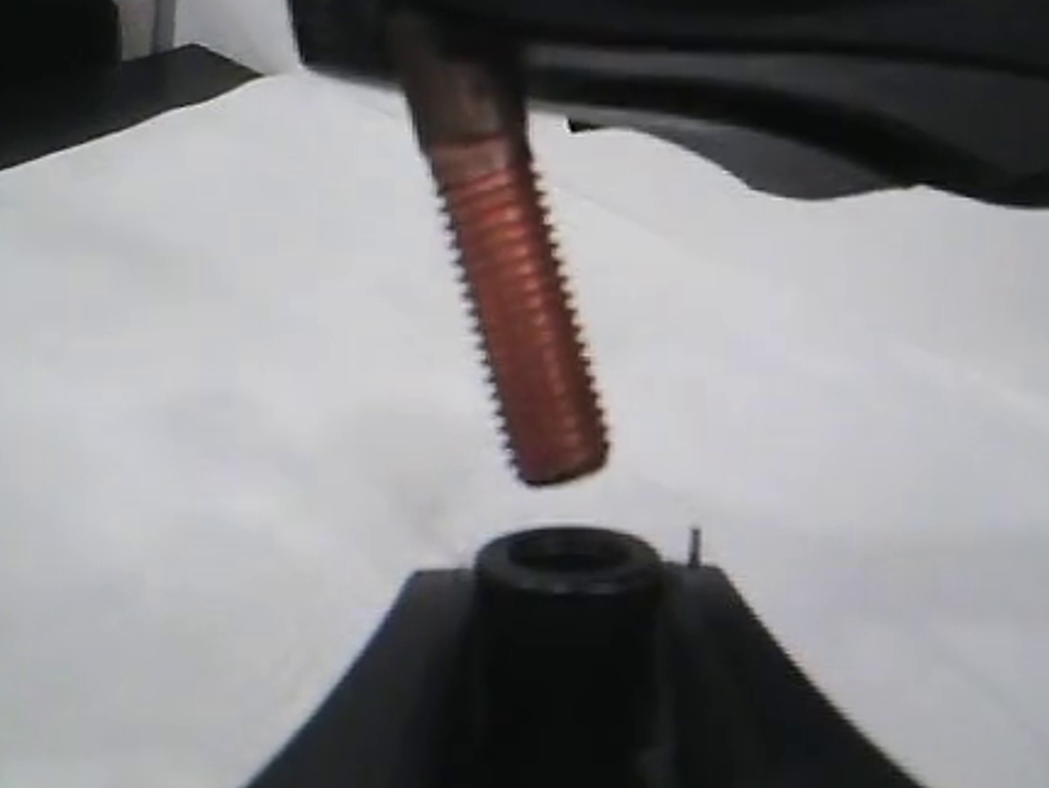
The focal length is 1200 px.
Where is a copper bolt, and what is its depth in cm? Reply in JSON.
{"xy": [523, 311], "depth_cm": 10.8}
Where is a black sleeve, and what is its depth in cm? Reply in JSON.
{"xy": [564, 767], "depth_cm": 10.6}
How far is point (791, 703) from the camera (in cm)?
8.8
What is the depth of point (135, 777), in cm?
34.2
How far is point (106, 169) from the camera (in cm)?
61.6
